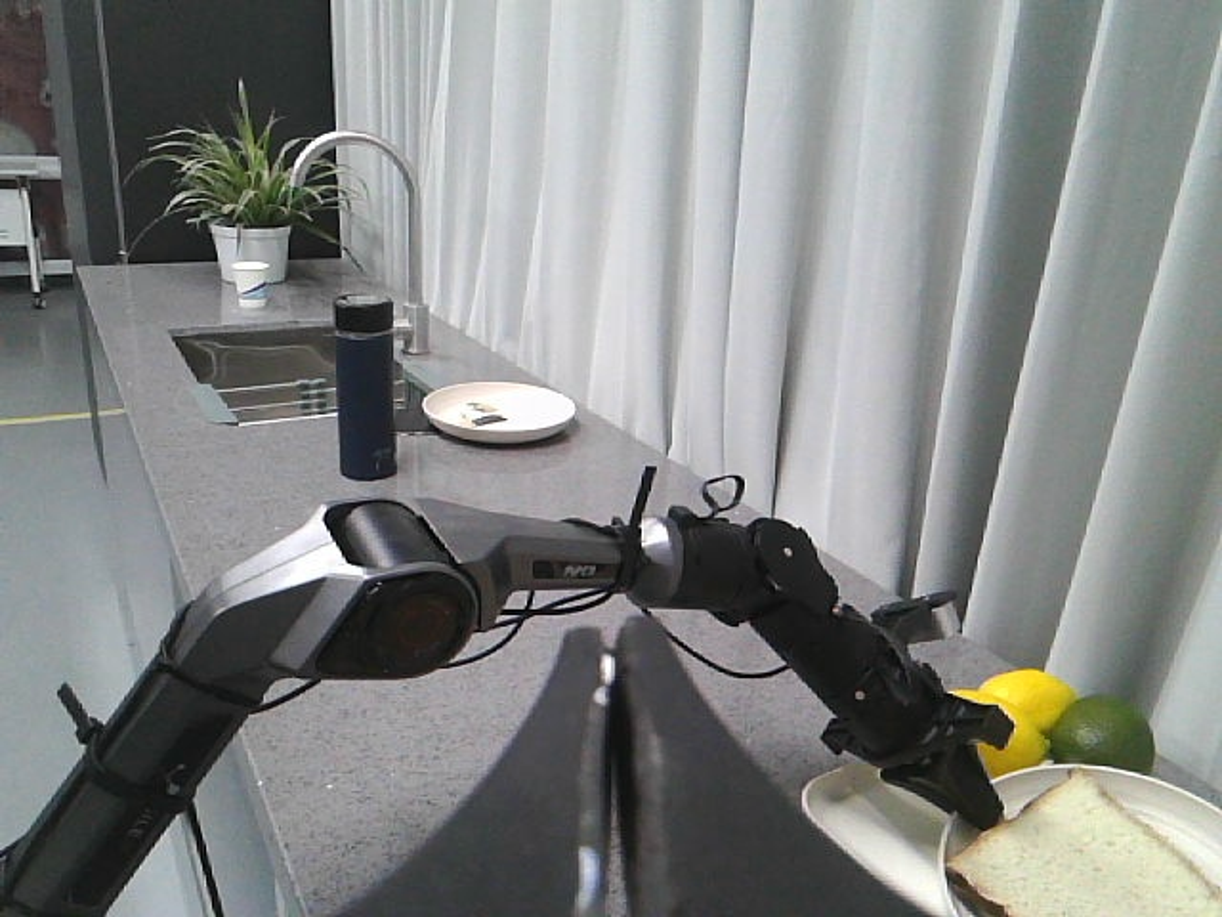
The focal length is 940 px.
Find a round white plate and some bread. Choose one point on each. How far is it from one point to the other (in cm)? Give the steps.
Round white plate: at (482, 411), depth ≈ 139.0 cm
Bread: at (1072, 858), depth ≈ 56.3 cm
Gap across the image ≈ 54.2 cm
Depth gap = 139.0 - 56.3 = 82.7 cm
Distance = √(gap across the image² + depth gap²) = √(54.2² + 82.7²) = 98.9 cm
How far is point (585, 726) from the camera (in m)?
0.09
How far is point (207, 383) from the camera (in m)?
1.48
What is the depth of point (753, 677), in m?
0.81
